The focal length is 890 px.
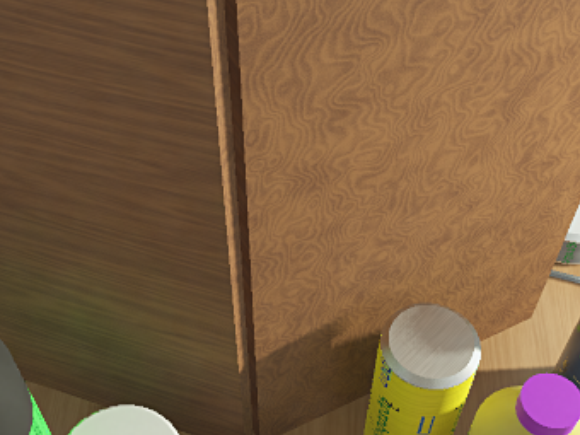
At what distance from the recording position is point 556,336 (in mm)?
634

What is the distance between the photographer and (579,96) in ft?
1.480

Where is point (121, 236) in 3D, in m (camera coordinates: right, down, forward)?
(-0.080, 0.009, 0.418)

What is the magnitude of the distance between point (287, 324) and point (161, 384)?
0.105 metres

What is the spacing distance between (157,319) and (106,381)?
11.1 cm

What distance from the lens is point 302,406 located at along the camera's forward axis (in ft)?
1.867

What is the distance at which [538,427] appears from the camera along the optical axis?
1.447 feet

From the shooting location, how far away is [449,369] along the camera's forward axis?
18.39 inches

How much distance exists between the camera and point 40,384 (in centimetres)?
60.3

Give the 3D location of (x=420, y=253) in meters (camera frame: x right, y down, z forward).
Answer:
(0.071, 0.020, 0.492)

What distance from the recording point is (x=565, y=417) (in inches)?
17.33

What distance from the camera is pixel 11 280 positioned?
49.3cm
